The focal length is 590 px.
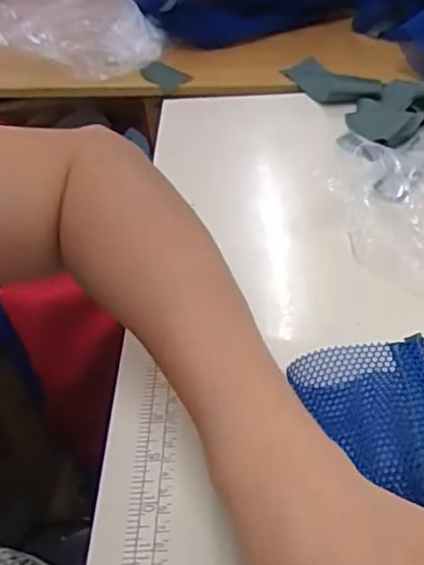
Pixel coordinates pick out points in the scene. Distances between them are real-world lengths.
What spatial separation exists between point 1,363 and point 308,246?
0.43 m

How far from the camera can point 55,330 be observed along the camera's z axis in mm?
675

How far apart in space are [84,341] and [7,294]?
9.1cm

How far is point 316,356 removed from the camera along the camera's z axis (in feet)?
1.07

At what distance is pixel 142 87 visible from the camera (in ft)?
2.06

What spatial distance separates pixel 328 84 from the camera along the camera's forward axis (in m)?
0.60

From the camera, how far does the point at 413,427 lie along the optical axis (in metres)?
0.28

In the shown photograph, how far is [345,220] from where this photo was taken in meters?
0.45

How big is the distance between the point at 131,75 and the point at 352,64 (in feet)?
0.73

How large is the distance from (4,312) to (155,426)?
1.231 feet

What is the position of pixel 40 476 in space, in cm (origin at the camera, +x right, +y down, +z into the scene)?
(-20.1, 23.6, 72.5)

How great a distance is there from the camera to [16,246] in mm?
310

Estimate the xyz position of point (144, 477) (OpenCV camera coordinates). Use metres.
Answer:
(-0.036, 0.110, 0.327)

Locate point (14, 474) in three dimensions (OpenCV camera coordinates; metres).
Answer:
(-0.232, 0.233, 0.729)

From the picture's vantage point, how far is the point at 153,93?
62.8 centimetres

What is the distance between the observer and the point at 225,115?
0.60 m
